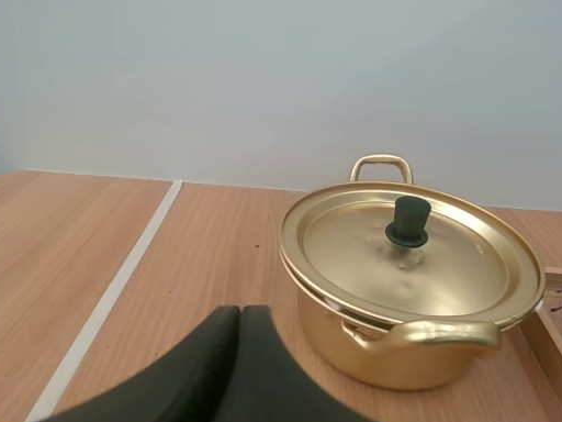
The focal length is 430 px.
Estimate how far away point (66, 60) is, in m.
0.438
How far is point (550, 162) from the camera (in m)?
0.467
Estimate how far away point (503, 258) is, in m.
0.286
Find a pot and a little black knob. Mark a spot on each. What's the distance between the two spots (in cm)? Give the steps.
Pot: at (406, 332), depth ~ 20.9 cm
Little black knob: at (408, 220), depth ~ 27.3 cm
Gap across the image ~ 5.9 cm
Depth gap = 27.3 - 20.9 = 6.4 cm
Straight-line distance = sqrt(gap across the image**2 + depth gap**2) = sqrt(5.9**2 + 6.4**2) = 8.7 cm
